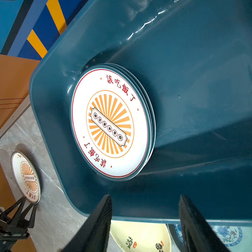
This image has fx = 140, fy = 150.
**Homework: in the wrist camera image, how far above or below the gripper axis is the teal plastic bin at 231,87? Tell me briefly.**
47 mm up in the tool frame.

**From the jaws, how far left or right is the teal plastic bin at 231,87? Reply in plain English.**
Roughly 104 mm to the right for the teal plastic bin at 231,87.

**how far till the fingertips are even with the teal plastic bin at 231,87
Tell me briefly.**
103 mm from the fingertips.

